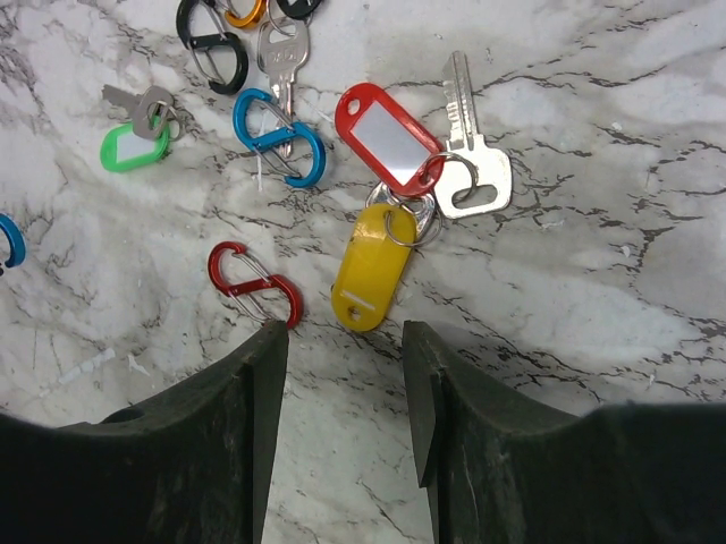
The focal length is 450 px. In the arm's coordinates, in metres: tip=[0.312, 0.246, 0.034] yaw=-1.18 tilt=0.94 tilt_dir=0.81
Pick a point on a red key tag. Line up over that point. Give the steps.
Red key tag: pixel (391, 142)
Where the gripper would land: (365, 322)
Error right in the image ≈ 0.011 m
Error up in the image ≈ 0.063 m
Image right, in the arm's axes = (cos(yaw), sin(yaw)) = (cos(-1.18), sin(-1.18)) = (0.381, -0.925)
Image up, in the arm's axes = (-sin(yaw), cos(yaw)) = (0.925, 0.381)
Move = error right × image right + error up × image up = 0.011 × (0.381, -0.925) + 0.063 × (0.925, 0.381) = (0.062, 0.014) m
Goal = tip + move = (0.312, 0.246) + (0.062, 0.014) = (0.374, 0.260) m
Length of the move = √(0.062² + 0.014²) = 0.064 m
Lined up before the move (within 0.02 m)? 0.064 ≥ 0.02, so no
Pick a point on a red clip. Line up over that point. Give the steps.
Red clip: pixel (268, 282)
Where the gripper would land: (365, 322)
Error right in the image ≈ -0.045 m
Error up in the image ≈ 0.013 m
Image right, in the arm's axes = (cos(yaw), sin(yaw)) = (cos(-1.18), sin(-1.18)) = (0.381, -0.925)
Image up, in the arm's axes = (-sin(yaw), cos(yaw)) = (0.925, 0.381)
Move = error right × image right + error up × image up = -0.045 × (0.381, -0.925) + 0.013 × (0.925, 0.381) = (-0.005, 0.047) m
Goal = tip + move = (0.312, 0.246) + (-0.005, 0.047) = (0.307, 0.293) m
Length of the move = √((-0.005)² + 0.047²) = 0.047 m
Lined up before the move (within 0.02 m)? 0.047 ≥ 0.02, so no
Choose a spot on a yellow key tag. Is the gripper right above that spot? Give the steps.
Yellow key tag: pixel (374, 261)
Where the gripper would land: (365, 322)
Error right in the image ≈ 0.006 m
Error up in the image ≈ 0.022 m
Image right, in the arm's axes = (cos(yaw), sin(yaw)) = (cos(-1.18), sin(-1.18)) = (0.381, -0.925)
Image up, in the arm's axes = (-sin(yaw), cos(yaw)) = (0.925, 0.381)
Move = error right × image right + error up × image up = 0.006 × (0.381, -0.925) + 0.022 × (0.925, 0.381) = (0.023, 0.003) m
Goal = tip + move = (0.312, 0.246) + (0.023, 0.003) = (0.335, 0.249) m
Length of the move = √(0.023² + 0.003²) = 0.023 m
Lined up (within 0.02 m)? 0.023 ≥ 0.02, so no
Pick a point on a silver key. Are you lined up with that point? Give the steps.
Silver key: pixel (465, 142)
Where the gripper would land: (365, 322)
Error right in the image ≈ 0.037 m
Error up in the image ≈ 0.061 m
Image right, in the arm's axes = (cos(yaw), sin(yaw)) = (cos(-1.18), sin(-1.18)) = (0.381, -0.925)
Image up, in the arm's axes = (-sin(yaw), cos(yaw)) = (0.925, 0.381)
Move = error right × image right + error up × image up = 0.037 × (0.381, -0.925) + 0.061 × (0.925, 0.381) = (0.071, -0.011) m
Goal = tip + move = (0.312, 0.246) + (0.071, -0.011) = (0.383, 0.235) m
Length of the move = √(0.071² + (-0.011)²) = 0.072 m
Lined up (within 0.02 m)? 0.072 ≥ 0.02, so no
